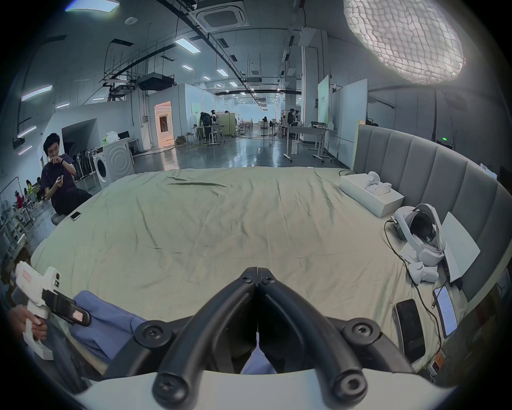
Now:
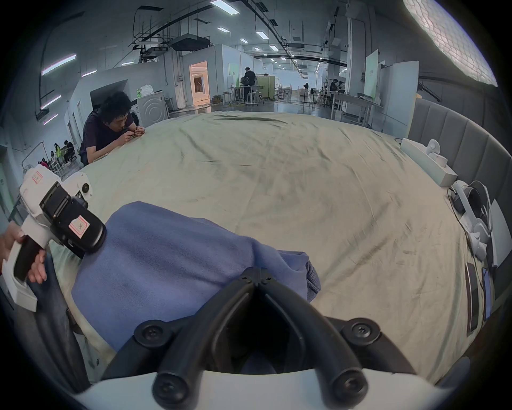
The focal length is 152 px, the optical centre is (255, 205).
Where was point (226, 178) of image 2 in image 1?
[165, 266]
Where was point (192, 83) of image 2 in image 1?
[157, 123]
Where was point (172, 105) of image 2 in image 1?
[138, 146]
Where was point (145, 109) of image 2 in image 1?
[110, 157]
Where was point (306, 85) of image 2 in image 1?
[264, 118]
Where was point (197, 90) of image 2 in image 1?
[162, 130]
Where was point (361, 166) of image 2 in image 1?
[278, 234]
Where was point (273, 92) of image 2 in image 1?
[234, 128]
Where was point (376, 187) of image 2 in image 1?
[285, 256]
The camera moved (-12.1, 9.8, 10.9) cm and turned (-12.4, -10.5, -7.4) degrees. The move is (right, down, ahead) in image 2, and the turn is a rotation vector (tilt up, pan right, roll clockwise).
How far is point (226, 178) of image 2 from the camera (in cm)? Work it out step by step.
Same point in image 1: (165, 266)
Lens distortion: too large to triangulate
Estimated depth ≈ 26.5 cm
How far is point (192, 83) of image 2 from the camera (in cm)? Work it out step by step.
Same point in image 1: (157, 123)
Lens distortion: too large to triangulate
Estimated depth ≈ 524.8 cm
